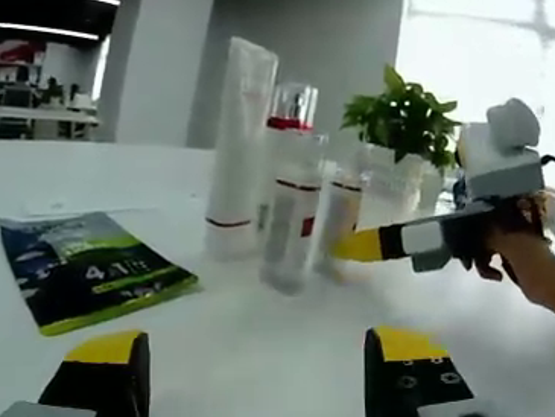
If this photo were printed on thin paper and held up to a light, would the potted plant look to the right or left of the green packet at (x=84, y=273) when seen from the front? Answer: Right
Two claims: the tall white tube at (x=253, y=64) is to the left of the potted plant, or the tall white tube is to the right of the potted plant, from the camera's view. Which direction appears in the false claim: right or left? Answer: Right
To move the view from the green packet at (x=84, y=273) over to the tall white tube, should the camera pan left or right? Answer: Right
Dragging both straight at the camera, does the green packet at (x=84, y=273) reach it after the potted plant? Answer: No
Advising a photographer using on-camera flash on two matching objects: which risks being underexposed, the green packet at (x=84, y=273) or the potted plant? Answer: The potted plant
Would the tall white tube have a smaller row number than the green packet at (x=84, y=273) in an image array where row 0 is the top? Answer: Yes
